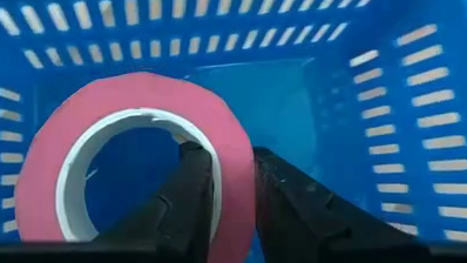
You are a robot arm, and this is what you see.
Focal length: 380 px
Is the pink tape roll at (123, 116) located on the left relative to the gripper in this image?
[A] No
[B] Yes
B
